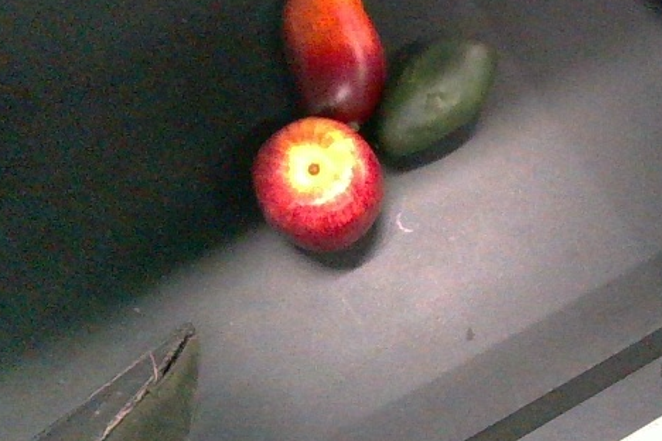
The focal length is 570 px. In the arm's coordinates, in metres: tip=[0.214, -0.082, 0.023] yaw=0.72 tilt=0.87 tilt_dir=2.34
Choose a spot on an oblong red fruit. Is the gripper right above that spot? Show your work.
Oblong red fruit: at (333, 45)
Going straight down, the gripper lands at: (421, 402)
Offset right in the image ≈ -0.052 m
Offset up in the image ≈ 0.208 m
Image right, in the arm's axes = (cos(yaw), sin(yaw)) = (cos(0.72), sin(0.72)) = (0.752, 0.659)
Image up, in the arm's axes = (-sin(yaw), cos(yaw)) = (-0.659, 0.752)
Move = offset right × image right + offset up × image up = -0.052 × (0.752, 0.659) + 0.208 × (-0.659, 0.752) = (-0.176, 0.122) m
Target = tip + move = (0.214, -0.082) + (-0.176, 0.122) = (0.038, 0.040) m
Length of the move = √((-0.176)² + 0.122²) = 0.214 m
Lined up (within 0.02 m)? 0.214 ≥ 0.02, so no
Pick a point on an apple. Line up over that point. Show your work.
Apple: at (318, 181)
Going straight down, the gripper lands at: (421, 402)
Offset right in the image ≈ -0.054 m
Offset up in the image ≈ 0.111 m
Image right, in the arm's axes = (cos(yaw), sin(yaw)) = (cos(0.72), sin(0.72)) = (0.752, 0.659)
Image up, in the arm's axes = (-sin(yaw), cos(yaw)) = (-0.659, 0.752)
Move = offset right × image right + offset up × image up = -0.054 × (0.752, 0.659) + 0.111 × (-0.659, 0.752) = (-0.114, 0.048) m
Target = tip + move = (0.214, -0.082) + (-0.114, 0.048) = (0.100, -0.034) m
Length of the move = √((-0.114)² + 0.048²) = 0.124 m
Already lined up (within 0.02 m)? 0.124 ≥ 0.02, so no
